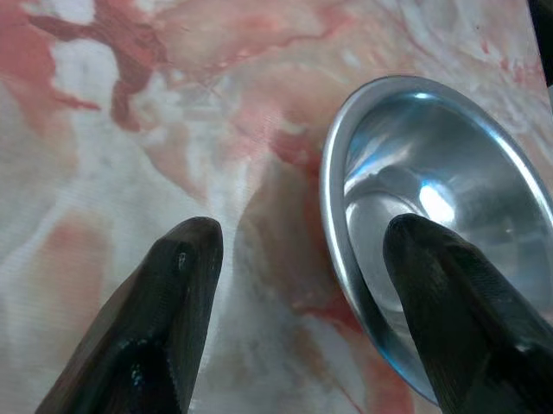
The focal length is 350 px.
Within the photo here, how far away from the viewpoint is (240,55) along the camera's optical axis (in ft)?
0.526

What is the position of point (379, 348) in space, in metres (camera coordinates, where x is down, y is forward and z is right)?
(0.035, 0.086, 0.025)

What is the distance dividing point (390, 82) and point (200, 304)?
0.354ft

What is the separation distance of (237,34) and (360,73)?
7.2 cm

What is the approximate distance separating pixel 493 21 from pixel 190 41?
12.03 inches

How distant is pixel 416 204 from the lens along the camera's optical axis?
0.168 meters

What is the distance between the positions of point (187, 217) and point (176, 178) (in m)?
0.015

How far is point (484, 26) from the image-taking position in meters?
0.304

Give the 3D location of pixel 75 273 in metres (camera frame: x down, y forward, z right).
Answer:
(0.019, 0.099, -0.057)

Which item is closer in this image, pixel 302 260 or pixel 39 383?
pixel 39 383

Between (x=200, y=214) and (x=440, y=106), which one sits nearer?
(x=200, y=214)

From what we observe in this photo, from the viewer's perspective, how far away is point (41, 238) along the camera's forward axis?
3.90 inches

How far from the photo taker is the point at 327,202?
10.4 cm

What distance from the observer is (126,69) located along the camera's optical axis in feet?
0.436

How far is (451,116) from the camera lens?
0.149 metres

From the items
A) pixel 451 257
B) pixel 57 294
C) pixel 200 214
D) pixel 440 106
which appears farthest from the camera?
pixel 440 106

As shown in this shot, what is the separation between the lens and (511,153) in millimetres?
153

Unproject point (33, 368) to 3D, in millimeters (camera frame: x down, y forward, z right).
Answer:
(40, 87, -61)

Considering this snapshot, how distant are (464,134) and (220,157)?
0.107 metres

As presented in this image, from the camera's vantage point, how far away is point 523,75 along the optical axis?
303mm

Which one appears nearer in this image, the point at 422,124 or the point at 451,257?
the point at 451,257

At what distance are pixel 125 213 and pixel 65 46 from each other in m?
0.068

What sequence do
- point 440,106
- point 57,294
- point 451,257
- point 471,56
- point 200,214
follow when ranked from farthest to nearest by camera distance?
point 471,56 → point 440,106 → point 200,214 → point 57,294 → point 451,257
